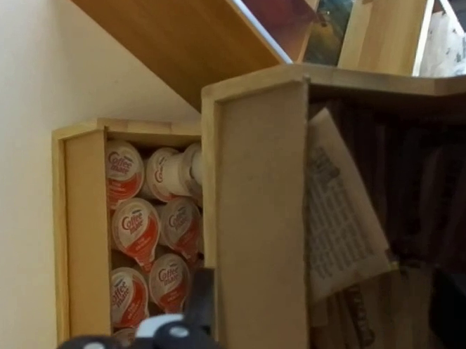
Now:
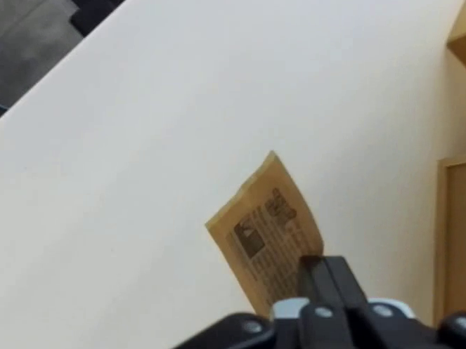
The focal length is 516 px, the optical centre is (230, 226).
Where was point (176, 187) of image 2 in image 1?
out of view
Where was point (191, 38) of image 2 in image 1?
out of view
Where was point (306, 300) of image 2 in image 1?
on the gripper
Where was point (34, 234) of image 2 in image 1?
out of view
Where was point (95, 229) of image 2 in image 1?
out of view
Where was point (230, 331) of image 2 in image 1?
on the gripper
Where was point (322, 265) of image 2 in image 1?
on the gripper
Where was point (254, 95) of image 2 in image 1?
out of view
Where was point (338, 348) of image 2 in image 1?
on the gripper
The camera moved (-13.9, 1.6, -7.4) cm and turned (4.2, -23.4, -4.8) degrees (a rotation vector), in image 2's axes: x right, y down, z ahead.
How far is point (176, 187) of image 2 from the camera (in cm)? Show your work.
In image 1: out of view, so can't triangulate
Depth ≈ 32.2 cm
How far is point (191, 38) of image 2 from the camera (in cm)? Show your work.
In image 1: out of view, so can't triangulate
Depth ≈ 32.7 cm
